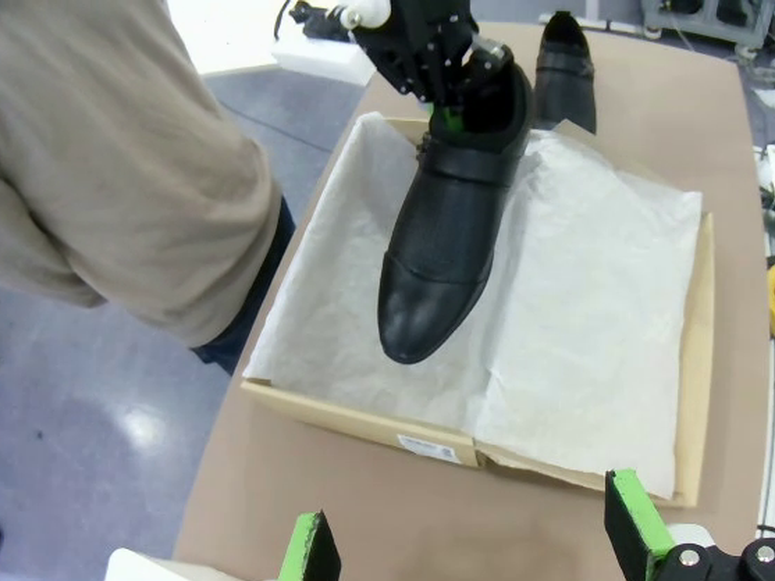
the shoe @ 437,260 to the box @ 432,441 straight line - 14.1 centimeters
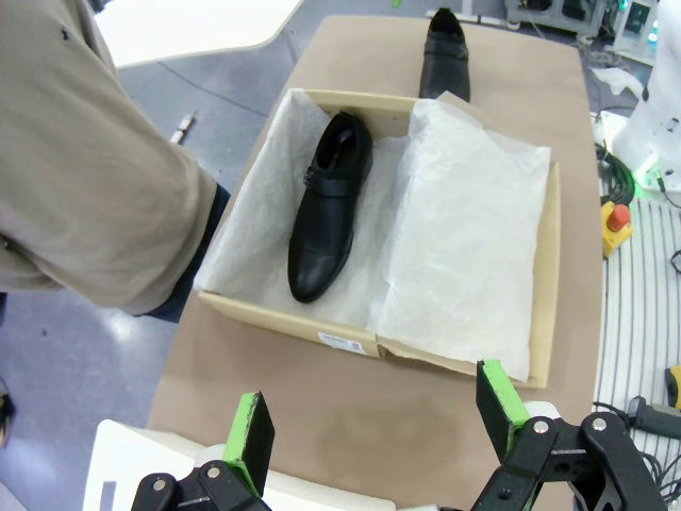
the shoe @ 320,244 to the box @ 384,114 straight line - 21.6 centimeters
